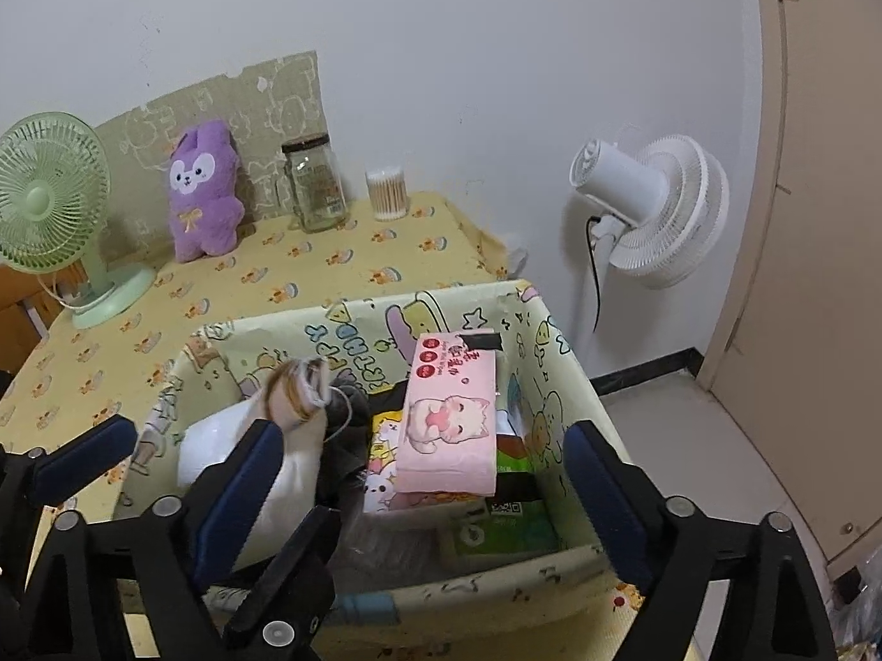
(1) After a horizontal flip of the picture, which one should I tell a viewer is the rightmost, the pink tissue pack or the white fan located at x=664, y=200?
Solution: the pink tissue pack
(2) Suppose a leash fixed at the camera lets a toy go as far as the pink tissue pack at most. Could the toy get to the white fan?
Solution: no
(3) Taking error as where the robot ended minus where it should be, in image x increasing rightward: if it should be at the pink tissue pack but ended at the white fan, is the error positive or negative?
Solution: positive
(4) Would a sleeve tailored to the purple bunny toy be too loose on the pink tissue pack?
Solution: yes
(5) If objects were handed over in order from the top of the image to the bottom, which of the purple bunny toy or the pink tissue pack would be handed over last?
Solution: the pink tissue pack
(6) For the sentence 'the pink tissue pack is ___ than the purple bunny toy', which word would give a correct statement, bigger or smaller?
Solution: smaller
